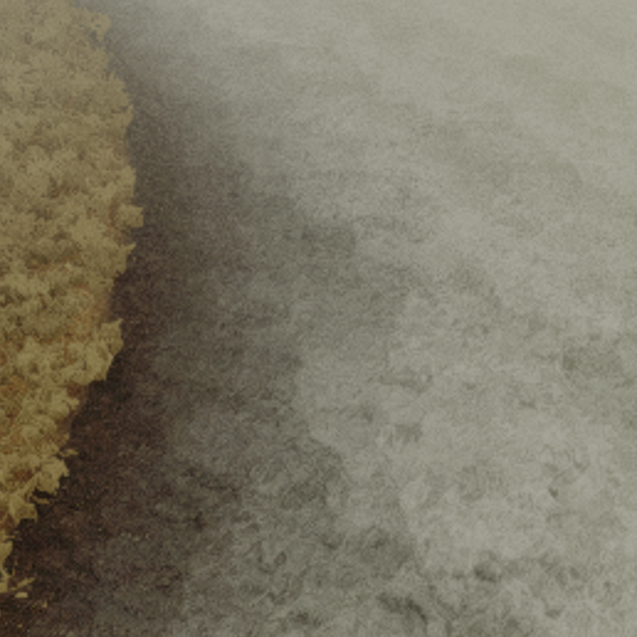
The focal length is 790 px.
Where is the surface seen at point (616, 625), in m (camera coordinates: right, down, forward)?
(3.60, 3.68, 9.27)

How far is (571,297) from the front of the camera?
538 inches

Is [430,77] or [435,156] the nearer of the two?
[435,156]

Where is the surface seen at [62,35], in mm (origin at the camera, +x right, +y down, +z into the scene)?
(-5135, -5890, 17090)

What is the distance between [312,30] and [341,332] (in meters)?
11.3

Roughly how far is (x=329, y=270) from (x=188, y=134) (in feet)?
15.2

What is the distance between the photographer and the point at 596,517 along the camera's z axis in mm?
10345

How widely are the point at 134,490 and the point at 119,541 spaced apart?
685 millimetres

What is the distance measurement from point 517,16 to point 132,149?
47.2ft

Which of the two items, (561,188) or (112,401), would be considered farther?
(561,188)

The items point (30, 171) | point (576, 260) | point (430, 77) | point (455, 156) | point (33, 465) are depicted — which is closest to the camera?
point (33, 465)

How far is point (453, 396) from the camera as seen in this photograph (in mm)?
11658

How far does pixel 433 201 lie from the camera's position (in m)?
15.3

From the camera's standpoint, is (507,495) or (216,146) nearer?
(507,495)

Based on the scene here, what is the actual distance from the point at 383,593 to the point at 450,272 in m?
6.15

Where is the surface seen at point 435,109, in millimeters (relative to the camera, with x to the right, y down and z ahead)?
(2833, -4960, 18245)

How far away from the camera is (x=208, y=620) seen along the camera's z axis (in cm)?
896

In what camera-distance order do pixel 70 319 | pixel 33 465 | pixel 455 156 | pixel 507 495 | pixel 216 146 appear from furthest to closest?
pixel 455 156, pixel 216 146, pixel 70 319, pixel 507 495, pixel 33 465

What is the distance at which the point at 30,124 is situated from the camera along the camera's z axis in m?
14.7

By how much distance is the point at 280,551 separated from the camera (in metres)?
9.61

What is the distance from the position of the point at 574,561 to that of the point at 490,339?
3.94 m

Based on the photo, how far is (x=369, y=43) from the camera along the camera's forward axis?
20.6 metres

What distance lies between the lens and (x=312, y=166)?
51.4 feet
